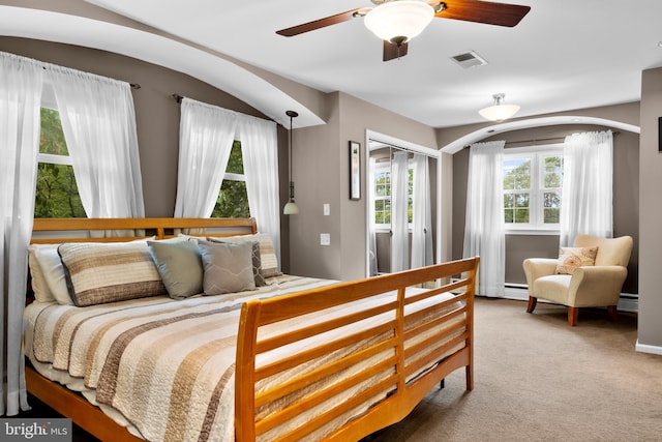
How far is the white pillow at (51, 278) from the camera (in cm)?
243.2
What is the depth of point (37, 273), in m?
2.480
